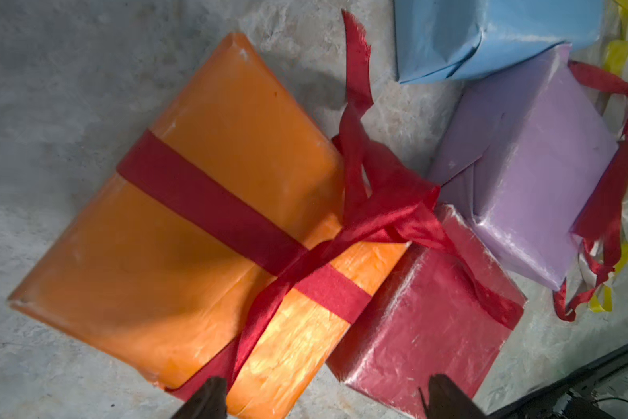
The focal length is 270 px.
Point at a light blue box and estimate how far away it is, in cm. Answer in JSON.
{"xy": [466, 32], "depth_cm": 16.9}
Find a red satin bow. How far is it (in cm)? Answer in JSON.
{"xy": [599, 222], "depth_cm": 22.8}
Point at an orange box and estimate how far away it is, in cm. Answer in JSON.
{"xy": [137, 283], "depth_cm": 11.2}
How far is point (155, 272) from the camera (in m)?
0.114
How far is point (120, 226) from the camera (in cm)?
10.6
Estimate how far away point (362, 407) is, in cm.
27.5
